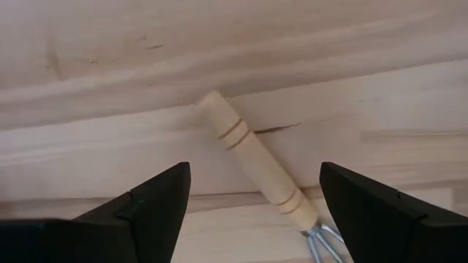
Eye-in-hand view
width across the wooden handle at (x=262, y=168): 1.6 centimetres
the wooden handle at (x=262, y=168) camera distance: 11.9 centimetres
